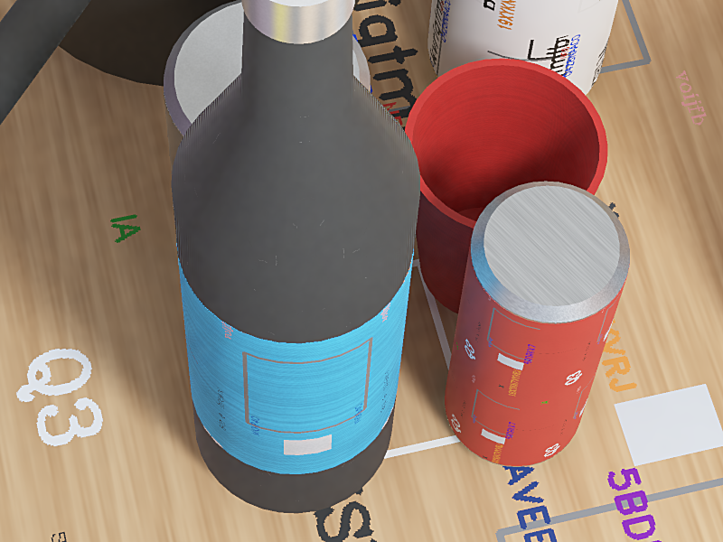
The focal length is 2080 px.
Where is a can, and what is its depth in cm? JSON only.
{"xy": [533, 321], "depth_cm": 67.8}
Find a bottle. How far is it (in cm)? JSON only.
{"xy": [295, 263], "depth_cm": 61.0}
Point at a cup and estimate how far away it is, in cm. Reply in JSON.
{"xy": [493, 153], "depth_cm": 81.1}
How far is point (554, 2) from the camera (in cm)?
78.3
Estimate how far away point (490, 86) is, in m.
0.777
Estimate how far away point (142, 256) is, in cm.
83.0
